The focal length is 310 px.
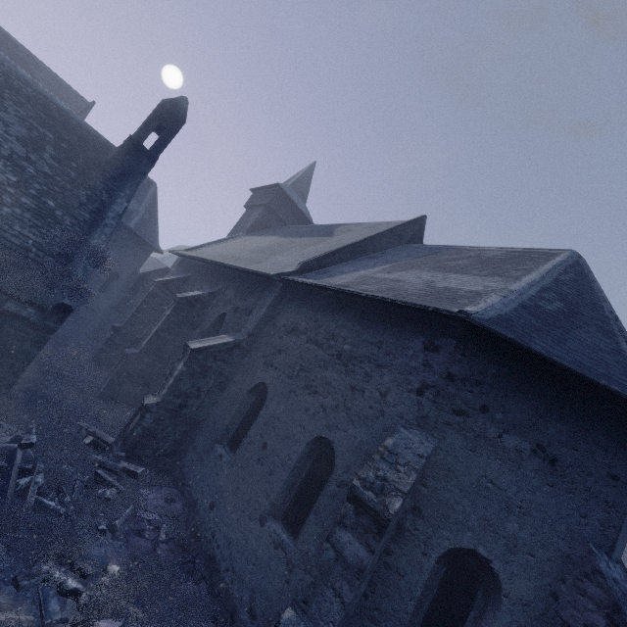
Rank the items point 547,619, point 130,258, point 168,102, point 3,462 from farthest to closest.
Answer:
point 130,258 > point 168,102 > point 3,462 > point 547,619

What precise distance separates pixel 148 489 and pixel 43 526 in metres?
2.91

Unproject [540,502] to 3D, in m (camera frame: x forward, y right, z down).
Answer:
(5.00, 3.62, 3.01)

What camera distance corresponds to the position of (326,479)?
20.5 ft

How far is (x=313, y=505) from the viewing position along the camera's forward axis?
241 inches

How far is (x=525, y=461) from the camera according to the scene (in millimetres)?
5172

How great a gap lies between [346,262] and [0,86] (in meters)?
13.4

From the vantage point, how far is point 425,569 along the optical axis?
493cm

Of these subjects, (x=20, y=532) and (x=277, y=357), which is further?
(x=277, y=357)

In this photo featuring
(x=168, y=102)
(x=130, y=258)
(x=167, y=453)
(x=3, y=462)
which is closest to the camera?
(x=3, y=462)

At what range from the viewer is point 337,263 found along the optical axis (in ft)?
37.7

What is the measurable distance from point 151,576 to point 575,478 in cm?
765

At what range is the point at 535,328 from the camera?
19.5ft

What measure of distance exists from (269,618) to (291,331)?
6.04 metres

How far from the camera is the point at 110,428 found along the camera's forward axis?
1022cm

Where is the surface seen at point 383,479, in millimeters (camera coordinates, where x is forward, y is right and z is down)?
(4602, 1028, 2437)

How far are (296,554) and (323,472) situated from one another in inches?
56.0

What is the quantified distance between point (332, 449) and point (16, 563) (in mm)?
5530

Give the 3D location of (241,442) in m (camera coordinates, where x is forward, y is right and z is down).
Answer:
(8.37, -1.92, 3.44)

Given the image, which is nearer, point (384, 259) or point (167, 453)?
point (167, 453)

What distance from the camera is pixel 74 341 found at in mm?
17156

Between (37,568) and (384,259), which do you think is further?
(384,259)

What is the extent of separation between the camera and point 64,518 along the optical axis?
20.6ft
